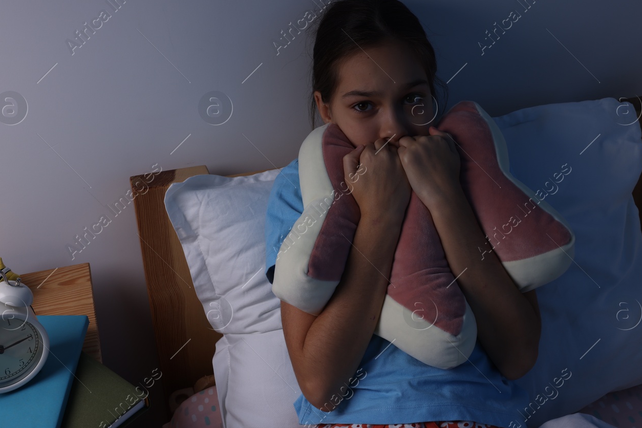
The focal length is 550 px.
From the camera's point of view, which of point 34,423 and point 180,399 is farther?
point 180,399

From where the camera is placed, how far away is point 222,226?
101 cm

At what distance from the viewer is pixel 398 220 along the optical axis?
2.65 feet

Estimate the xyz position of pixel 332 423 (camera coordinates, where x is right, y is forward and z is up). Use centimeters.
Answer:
(2, 84, -32)

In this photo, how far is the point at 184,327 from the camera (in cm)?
114

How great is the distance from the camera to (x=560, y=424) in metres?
0.81

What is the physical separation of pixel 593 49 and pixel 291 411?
1.00 m

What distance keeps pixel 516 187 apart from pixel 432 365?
0.29m

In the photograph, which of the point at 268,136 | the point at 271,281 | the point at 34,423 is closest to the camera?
the point at 34,423

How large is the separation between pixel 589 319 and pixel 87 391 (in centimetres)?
87

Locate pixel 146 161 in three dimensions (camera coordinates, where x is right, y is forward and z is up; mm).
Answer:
(-333, 1039, 101)

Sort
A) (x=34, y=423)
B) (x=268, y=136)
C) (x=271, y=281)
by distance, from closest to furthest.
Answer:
(x=34, y=423), (x=271, y=281), (x=268, y=136)

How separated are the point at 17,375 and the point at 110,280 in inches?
15.1

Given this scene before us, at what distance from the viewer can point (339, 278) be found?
779 mm

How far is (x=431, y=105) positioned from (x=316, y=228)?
0.30 meters

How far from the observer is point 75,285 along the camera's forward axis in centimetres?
101

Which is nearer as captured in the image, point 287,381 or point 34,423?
point 34,423

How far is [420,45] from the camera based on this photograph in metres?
0.90

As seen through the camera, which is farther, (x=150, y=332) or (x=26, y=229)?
(x=150, y=332)

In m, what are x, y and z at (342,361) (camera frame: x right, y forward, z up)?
(0.03, 0.79, -0.21)

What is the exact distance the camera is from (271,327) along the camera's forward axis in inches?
39.0

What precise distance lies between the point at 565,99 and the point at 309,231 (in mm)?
819

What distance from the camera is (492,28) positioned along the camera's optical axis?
1.12m
